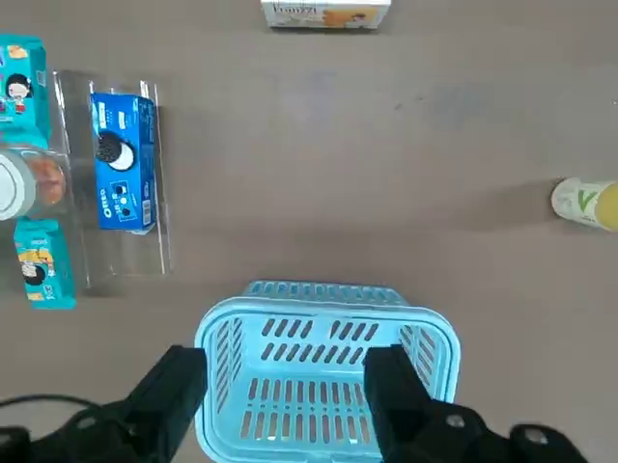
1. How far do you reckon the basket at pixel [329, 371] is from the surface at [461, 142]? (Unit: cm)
43.7 cm
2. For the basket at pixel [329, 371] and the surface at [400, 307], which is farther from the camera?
the basket at pixel [329, 371]
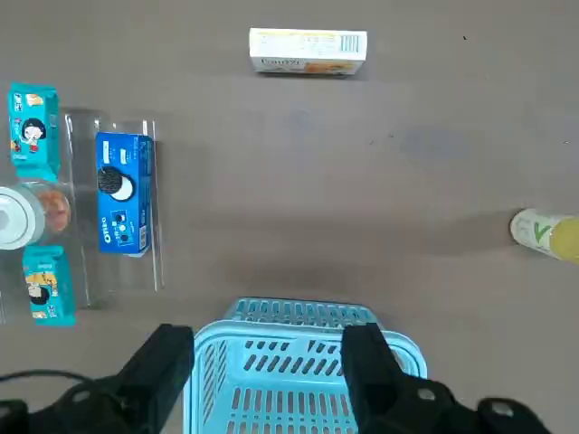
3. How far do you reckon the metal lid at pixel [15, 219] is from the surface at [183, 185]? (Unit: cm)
23.3 cm
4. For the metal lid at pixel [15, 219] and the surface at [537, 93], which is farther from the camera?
the surface at [537, 93]
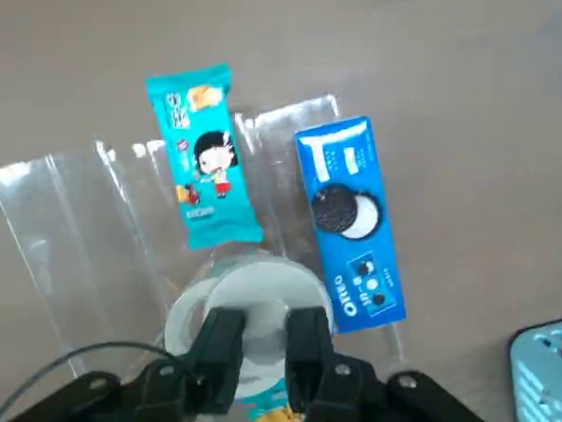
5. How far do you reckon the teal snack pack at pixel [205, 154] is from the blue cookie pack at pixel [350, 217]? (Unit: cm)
12.5 cm
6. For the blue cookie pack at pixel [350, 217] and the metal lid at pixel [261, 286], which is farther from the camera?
the blue cookie pack
